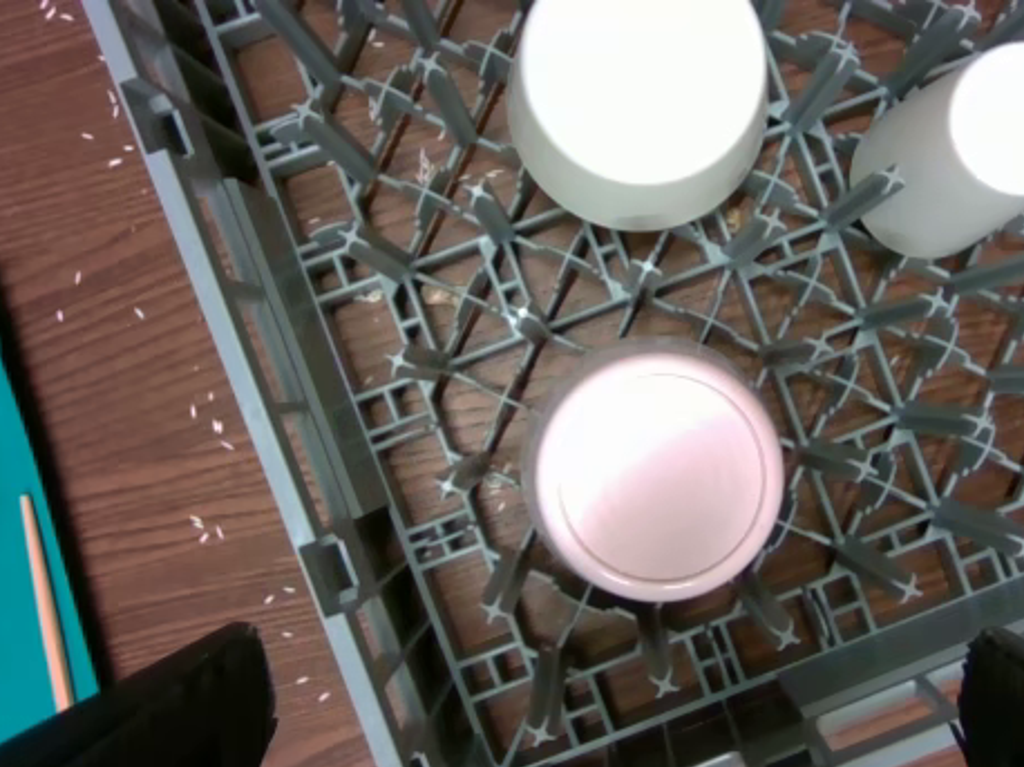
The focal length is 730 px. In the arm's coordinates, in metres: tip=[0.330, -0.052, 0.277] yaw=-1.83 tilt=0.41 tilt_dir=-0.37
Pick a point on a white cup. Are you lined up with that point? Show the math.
White cup: pixel (984, 137)
Spot straight below the gripper: (592, 478)
Gap right in the picture ≈ 0.141 m
Gap up in the picture ≈ 0.126 m
Picture right, in the arm's axes = (cos(yaw), sin(yaw)) = (cos(-1.83), sin(-1.83)) = (-0.256, -0.967)
Picture up, in the arm's axes = (-sin(yaw), cos(yaw)) = (0.967, -0.256)
Move = gap right × picture right + gap up × picture up = 0.141 × (-0.256, -0.967) + 0.126 × (0.967, -0.256) = (0.086, -0.169) m
Goal = tip + move = (0.330, -0.052) + (0.086, -0.169) = (0.416, -0.221) m
Distance to move = √(0.086² + (-0.169)²) = 0.190 m
Lined up (within 0.02 m)? 0.190 ≥ 0.02, so no
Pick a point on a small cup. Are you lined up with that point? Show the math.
Small cup: pixel (651, 468)
Spot straight below the gripper: (592, 478)
Gap right in the picture ≈ 0.024 m
Gap up in the picture ≈ 0.004 m
Picture right, in the arm's axes = (cos(yaw), sin(yaw)) = (cos(-1.83), sin(-1.83)) = (-0.256, -0.967)
Picture up, in the arm's axes = (-sin(yaw), cos(yaw)) = (0.967, -0.256)
Move = gap right × picture right + gap up × picture up = 0.024 × (-0.256, -0.967) + 0.004 × (0.967, -0.256) = (-0.002, -0.024) m
Goal = tip + move = (0.330, -0.052) + (-0.002, -0.024) = (0.328, -0.076) m
Distance to move = √((-0.002)² + (-0.024)²) = 0.024 m
Lined up (within 0.02 m)? 0.024 ≥ 0.02, so no
